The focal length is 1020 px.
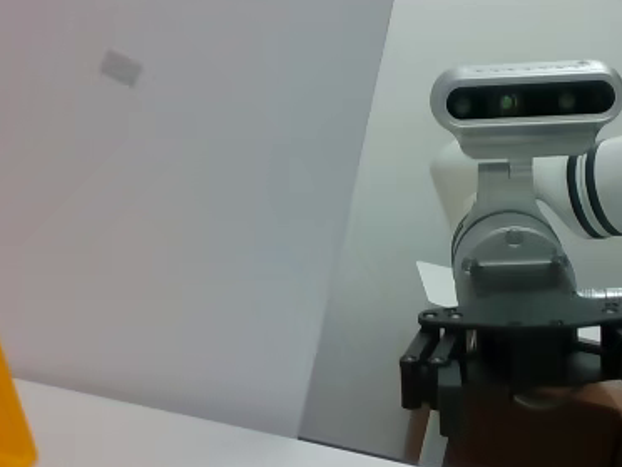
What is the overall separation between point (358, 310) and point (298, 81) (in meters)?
2.050

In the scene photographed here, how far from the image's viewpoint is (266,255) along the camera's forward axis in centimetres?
83.7

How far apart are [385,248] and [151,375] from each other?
6.492 ft

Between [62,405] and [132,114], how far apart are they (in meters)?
0.233

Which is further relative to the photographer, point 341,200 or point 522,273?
point 341,200

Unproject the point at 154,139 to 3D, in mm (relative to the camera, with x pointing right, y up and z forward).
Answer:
(-125, 75, 827)

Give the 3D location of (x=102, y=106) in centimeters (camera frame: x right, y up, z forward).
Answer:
(-16.5, 10.1, 82.5)

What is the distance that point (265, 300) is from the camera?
2.764 feet

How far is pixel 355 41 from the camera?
811mm

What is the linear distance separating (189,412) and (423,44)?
2.026 m

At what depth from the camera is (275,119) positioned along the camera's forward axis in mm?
821

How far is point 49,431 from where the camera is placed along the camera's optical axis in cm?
74.2

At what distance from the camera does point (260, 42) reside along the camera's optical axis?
813 millimetres

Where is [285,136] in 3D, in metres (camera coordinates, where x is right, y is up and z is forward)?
(-0.021, 0.078, 0.823)

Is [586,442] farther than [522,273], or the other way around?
[586,442]

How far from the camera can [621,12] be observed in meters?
2.719

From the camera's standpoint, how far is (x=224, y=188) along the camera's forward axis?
0.830 m

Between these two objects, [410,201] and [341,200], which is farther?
[410,201]

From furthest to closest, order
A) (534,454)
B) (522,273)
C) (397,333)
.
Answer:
(397,333)
(534,454)
(522,273)

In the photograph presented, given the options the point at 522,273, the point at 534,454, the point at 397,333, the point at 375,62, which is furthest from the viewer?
the point at 397,333

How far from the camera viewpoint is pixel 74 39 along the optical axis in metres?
0.819

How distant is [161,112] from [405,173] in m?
1.989

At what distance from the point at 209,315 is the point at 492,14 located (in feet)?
6.780
